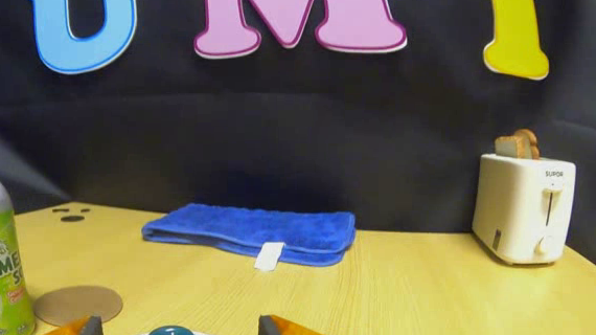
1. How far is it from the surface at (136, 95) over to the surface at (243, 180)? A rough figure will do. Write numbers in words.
thirty centimetres
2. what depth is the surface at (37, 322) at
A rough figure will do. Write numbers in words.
twenty-one centimetres
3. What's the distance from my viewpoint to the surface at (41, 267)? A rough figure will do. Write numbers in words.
thirty-five centimetres
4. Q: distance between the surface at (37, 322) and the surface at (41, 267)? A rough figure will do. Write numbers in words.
eighteen centimetres
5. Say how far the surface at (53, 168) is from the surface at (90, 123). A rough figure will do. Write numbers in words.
twenty-one centimetres
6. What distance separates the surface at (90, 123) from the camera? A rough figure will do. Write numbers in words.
sixty-six centimetres
